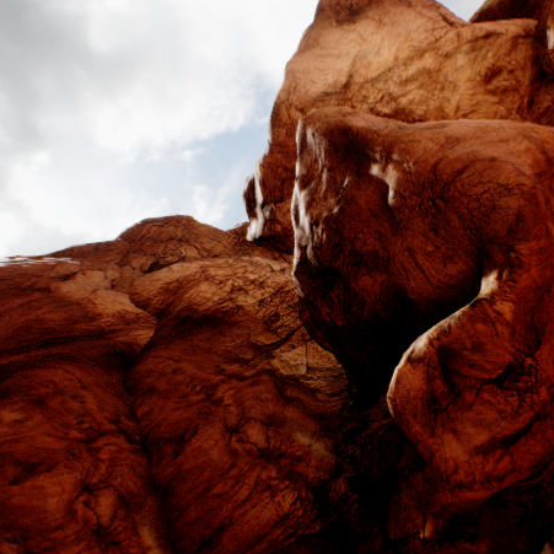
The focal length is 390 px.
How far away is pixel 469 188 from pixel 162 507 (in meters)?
13.6

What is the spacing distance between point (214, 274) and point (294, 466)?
1013cm

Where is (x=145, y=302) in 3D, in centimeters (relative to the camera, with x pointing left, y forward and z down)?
(601, 1906, 129)

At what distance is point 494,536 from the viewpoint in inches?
312

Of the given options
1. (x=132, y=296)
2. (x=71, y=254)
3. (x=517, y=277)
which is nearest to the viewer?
(x=517, y=277)

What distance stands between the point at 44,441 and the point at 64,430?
0.60 m

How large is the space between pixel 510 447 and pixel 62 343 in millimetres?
16111

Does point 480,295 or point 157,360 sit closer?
point 480,295

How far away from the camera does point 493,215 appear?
23.1 feet

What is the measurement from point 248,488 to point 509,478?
27.9ft

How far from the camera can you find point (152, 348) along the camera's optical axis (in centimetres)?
1657

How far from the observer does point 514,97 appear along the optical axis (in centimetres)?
2043

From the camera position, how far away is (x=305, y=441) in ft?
46.1

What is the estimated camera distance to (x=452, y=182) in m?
7.76

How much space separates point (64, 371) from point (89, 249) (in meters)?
15.2

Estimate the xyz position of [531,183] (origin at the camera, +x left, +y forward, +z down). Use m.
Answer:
(-4.67, 6.88, -1.70)

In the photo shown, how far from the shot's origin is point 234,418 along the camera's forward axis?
14.2 meters

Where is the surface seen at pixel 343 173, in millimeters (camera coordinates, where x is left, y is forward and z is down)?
(-1803, 10516, -2696)

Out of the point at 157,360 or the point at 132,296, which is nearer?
the point at 157,360

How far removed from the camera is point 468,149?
779 cm

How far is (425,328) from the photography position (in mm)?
10020

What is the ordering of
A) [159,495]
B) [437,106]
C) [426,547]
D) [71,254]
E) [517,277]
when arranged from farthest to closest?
[71,254]
[437,106]
[159,495]
[426,547]
[517,277]

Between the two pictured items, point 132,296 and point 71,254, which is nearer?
point 132,296
